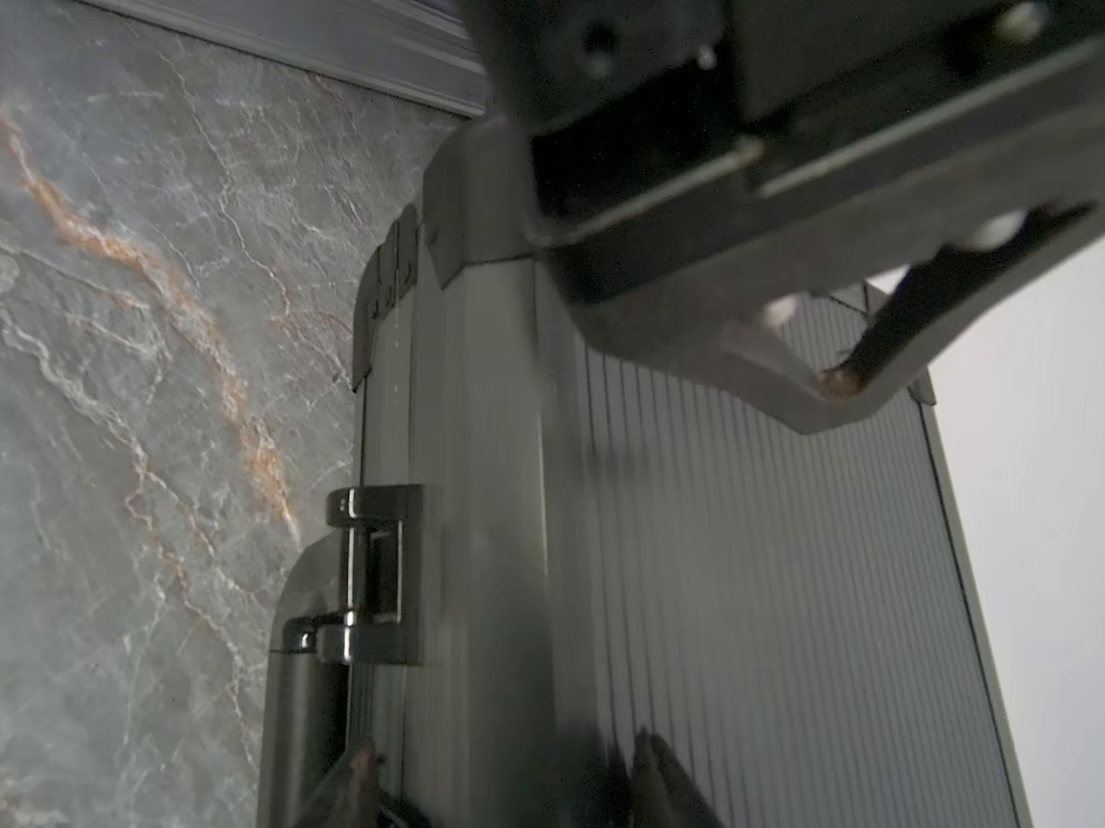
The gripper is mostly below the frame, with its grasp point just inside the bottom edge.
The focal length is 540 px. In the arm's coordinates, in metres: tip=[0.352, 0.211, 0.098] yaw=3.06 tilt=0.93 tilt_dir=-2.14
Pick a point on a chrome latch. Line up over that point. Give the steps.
Chrome latch: pixel (380, 566)
Where the gripper would land: (500, 778)
Gap right in the picture ≈ -0.017 m
Gap up in the picture ≈ 0.036 m
Picture right, in the arm's axes = (cos(yaw), sin(yaw)) = (cos(3.06), sin(3.06)) = (-0.997, 0.082)
Picture up, in the arm's axes = (-sin(yaw), cos(yaw)) = (-0.082, -0.997)
Move = gap right · picture right + gap up · picture up = -0.017 · (-0.997, 0.082) + 0.036 · (-0.082, -0.997) = (0.014, -0.037) m
Target = tip + move = (0.352, 0.211) + (0.014, -0.037) = (0.366, 0.174) m
Length of the move = √(0.014² + (-0.037)²) = 0.040 m
Already lined up (within 0.02 m)? 0.040 ≥ 0.02, so no
